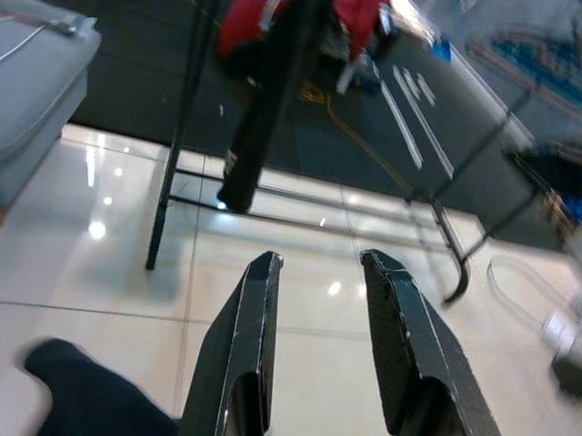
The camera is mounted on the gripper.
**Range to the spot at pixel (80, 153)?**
42.0 inches

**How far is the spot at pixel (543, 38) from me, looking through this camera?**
32.6 inches

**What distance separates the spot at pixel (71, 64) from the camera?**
33.2 inches

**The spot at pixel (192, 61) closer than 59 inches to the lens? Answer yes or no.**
yes

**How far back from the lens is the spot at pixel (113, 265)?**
35.2 inches

